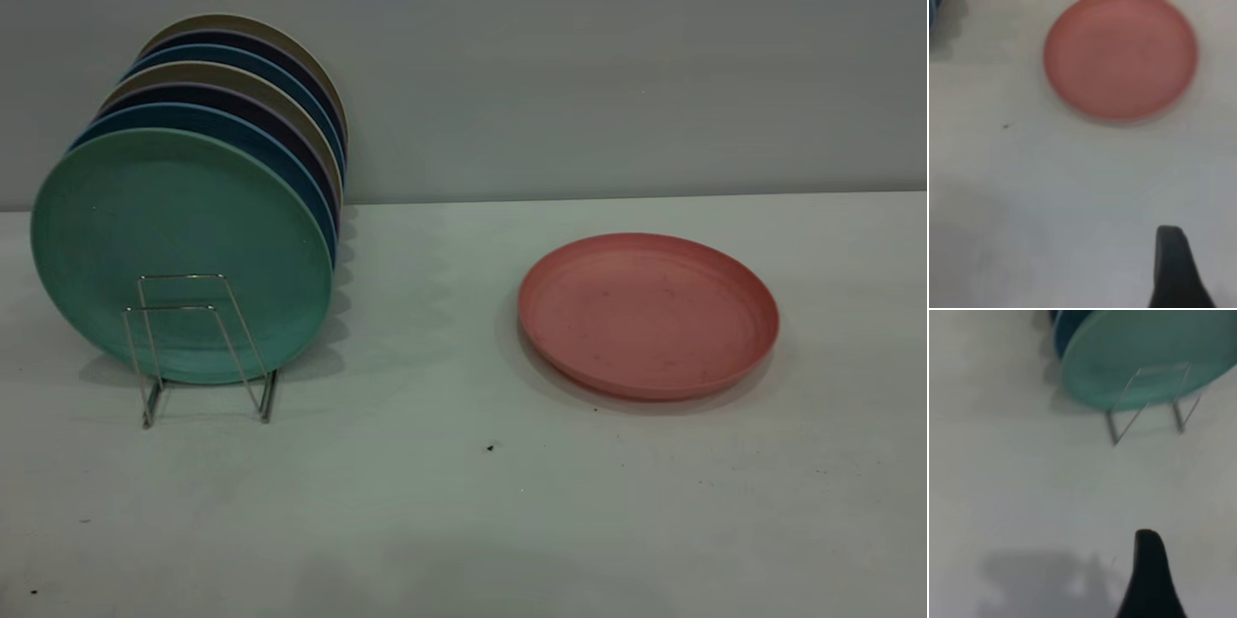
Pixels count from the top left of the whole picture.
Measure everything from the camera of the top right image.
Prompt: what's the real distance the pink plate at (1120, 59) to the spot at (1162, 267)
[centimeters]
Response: Roughly 44.8 centimeters.

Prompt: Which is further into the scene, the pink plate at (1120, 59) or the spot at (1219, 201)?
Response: The pink plate at (1120, 59), by depth.

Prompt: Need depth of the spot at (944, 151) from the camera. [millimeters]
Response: That's 506 millimeters.

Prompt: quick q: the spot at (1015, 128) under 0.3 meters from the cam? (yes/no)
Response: no

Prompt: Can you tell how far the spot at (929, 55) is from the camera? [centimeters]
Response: I'd estimate 56.4 centimeters.

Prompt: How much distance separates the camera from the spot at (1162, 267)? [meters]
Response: I'd estimate 0.098 meters.

